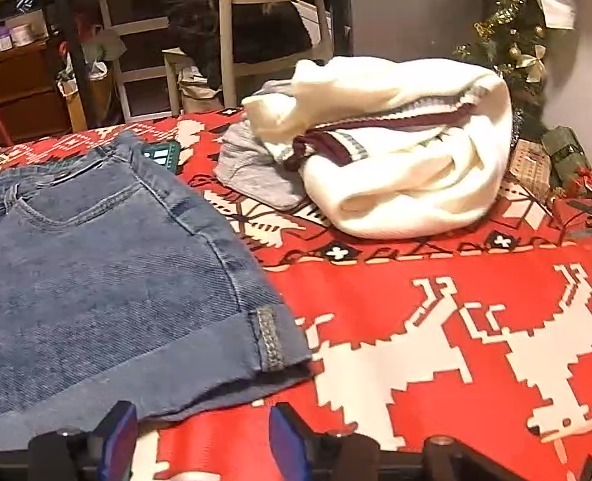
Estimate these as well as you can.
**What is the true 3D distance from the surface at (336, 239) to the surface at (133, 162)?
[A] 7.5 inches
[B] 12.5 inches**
A

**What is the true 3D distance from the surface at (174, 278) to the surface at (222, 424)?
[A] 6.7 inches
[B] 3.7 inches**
B

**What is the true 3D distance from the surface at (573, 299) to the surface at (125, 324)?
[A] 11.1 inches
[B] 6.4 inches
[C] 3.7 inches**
A

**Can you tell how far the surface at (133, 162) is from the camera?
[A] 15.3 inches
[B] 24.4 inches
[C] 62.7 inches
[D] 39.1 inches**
A

